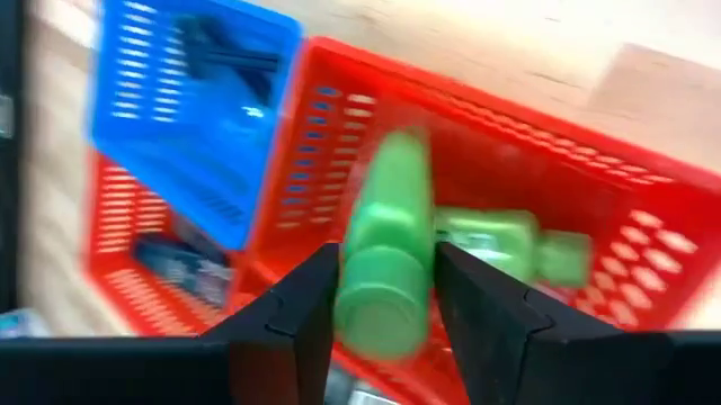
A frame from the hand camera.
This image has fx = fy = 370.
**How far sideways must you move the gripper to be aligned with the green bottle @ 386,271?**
Left 0.4 cm.

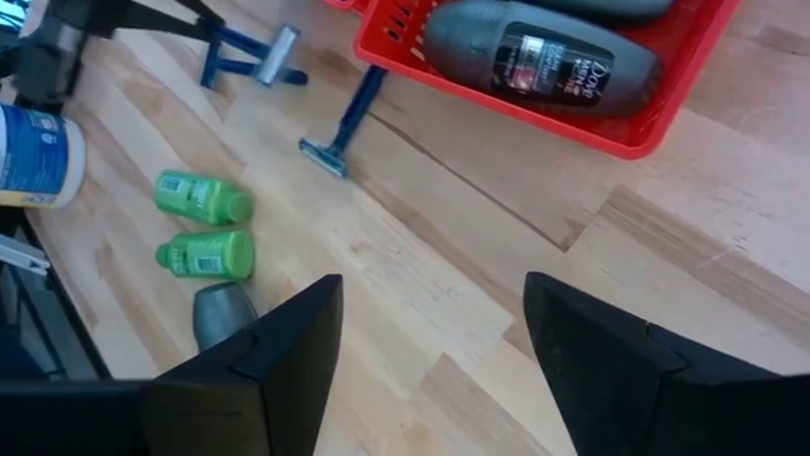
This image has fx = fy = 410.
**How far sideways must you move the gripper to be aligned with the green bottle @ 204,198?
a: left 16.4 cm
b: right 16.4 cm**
a

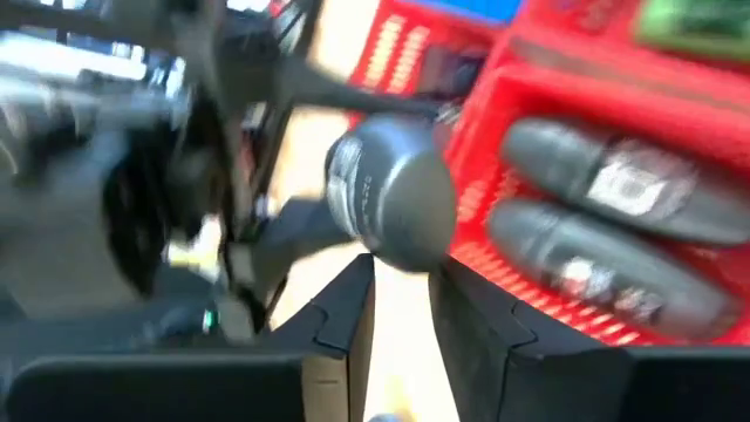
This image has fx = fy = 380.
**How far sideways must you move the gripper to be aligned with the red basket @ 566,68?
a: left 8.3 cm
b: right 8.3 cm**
b

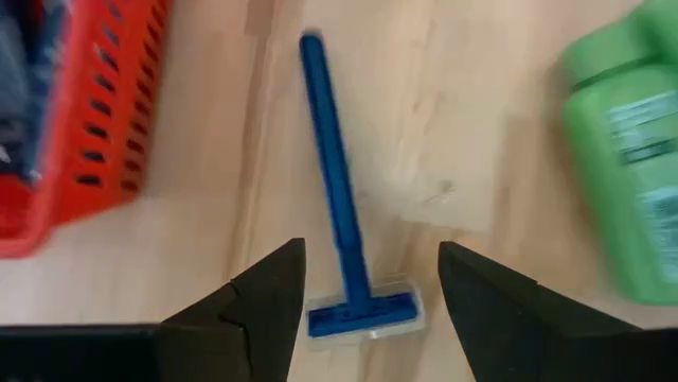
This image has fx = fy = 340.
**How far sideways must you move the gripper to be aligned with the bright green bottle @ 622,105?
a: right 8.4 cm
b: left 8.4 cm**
a

